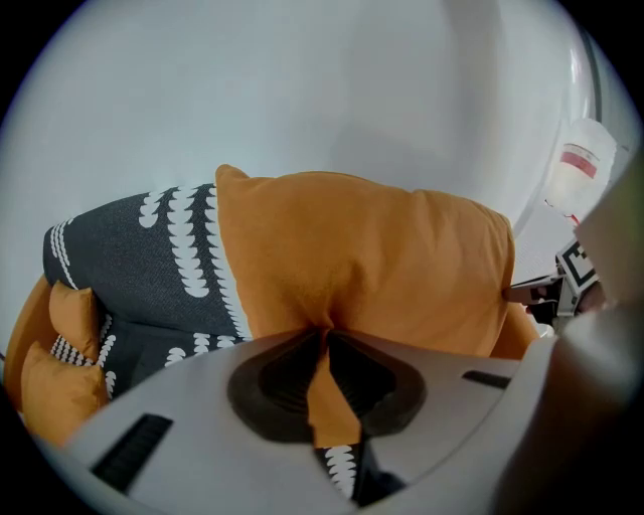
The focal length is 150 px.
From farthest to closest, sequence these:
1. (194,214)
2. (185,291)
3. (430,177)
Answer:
1. (430,177)
2. (185,291)
3. (194,214)

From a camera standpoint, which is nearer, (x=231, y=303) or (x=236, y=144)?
(x=236, y=144)

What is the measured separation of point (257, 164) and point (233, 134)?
0.05 m

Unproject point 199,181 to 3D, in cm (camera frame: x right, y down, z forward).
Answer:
(-17.1, -10.8, 16.7)

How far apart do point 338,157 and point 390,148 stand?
0.265 ft

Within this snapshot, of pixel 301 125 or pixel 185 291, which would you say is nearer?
pixel 301 125

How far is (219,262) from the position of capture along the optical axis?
172 mm

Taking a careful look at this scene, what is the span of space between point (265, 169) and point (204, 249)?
131mm

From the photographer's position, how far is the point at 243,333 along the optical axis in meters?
0.25

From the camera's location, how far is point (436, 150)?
0.18 meters

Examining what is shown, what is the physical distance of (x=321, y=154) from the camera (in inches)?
7.08

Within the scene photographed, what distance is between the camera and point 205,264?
0.17m

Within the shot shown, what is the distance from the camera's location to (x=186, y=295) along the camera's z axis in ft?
0.61

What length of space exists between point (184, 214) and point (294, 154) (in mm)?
159

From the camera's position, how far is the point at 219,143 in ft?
0.48

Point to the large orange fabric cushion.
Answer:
[372,263]

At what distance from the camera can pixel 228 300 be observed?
20.0 cm

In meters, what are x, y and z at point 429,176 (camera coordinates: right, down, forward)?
(0.190, -0.142, 0.213)
